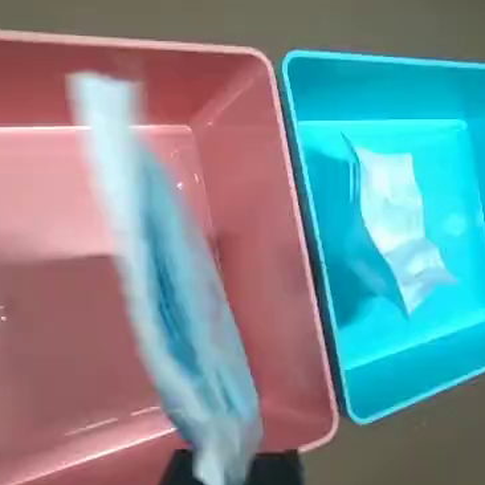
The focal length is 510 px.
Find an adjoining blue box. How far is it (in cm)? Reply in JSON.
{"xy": [483, 129], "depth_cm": 53.9}
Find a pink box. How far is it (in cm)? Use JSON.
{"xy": [3, 418], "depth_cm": 31.0}
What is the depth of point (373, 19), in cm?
48.2
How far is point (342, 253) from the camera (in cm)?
44.0
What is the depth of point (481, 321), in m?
0.554
